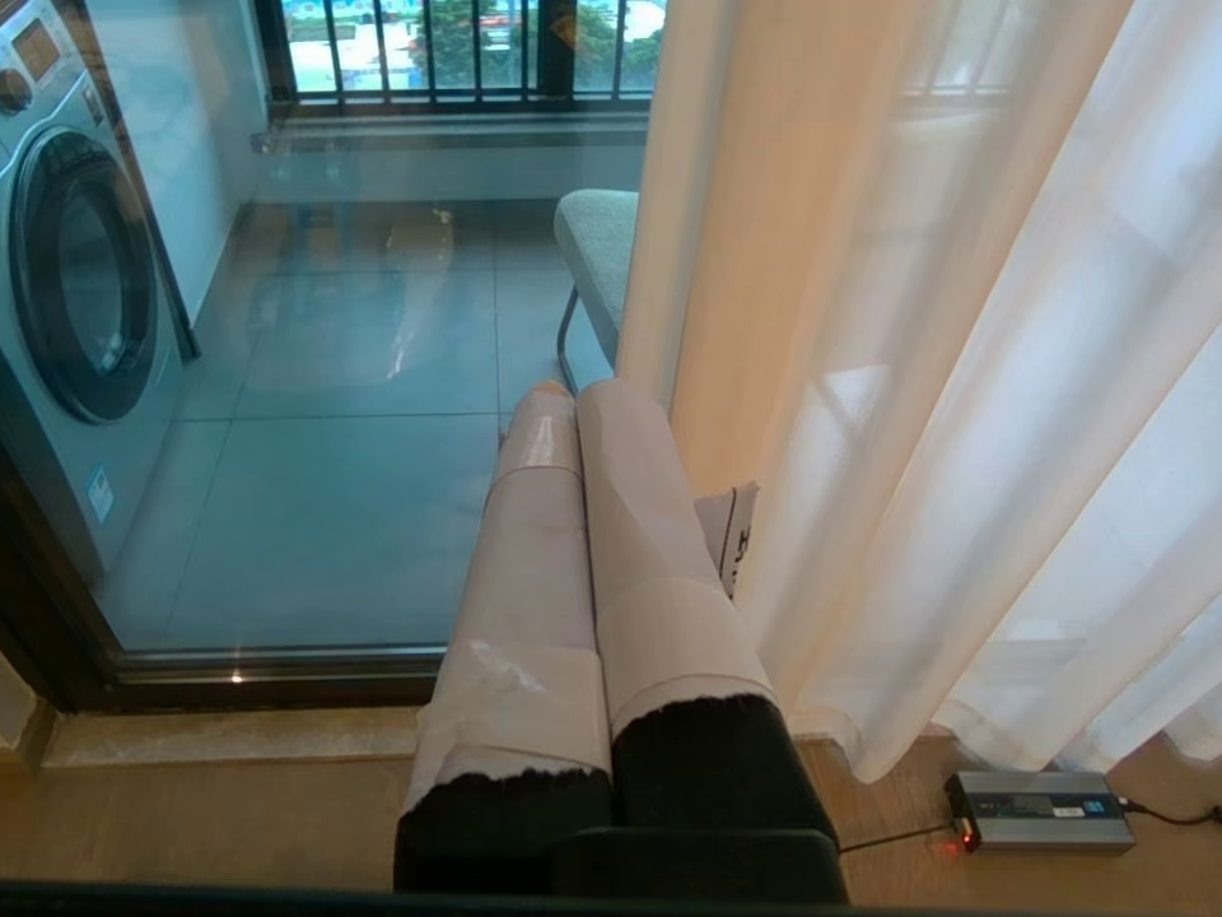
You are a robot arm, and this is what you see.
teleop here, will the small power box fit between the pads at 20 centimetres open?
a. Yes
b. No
a
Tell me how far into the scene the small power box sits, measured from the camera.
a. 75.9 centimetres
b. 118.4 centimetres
b
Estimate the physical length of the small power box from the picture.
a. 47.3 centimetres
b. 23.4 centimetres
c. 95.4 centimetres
b
